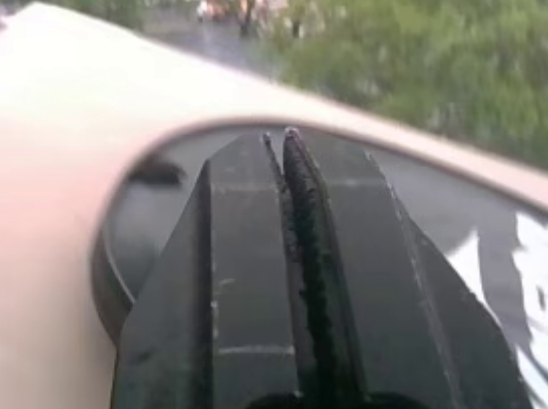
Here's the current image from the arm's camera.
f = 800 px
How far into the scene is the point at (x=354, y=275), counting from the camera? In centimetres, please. Roughly 7.0 centimetres from the viewpoint.
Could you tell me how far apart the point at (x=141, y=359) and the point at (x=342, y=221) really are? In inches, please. Roughly 0.9 inches.
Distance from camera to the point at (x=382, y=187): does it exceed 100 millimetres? No.
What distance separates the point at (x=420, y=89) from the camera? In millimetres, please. I'd estimate 1114 millimetres.
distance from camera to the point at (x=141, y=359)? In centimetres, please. Roughly 6.6 centimetres.
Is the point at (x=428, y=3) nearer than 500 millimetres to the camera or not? No.
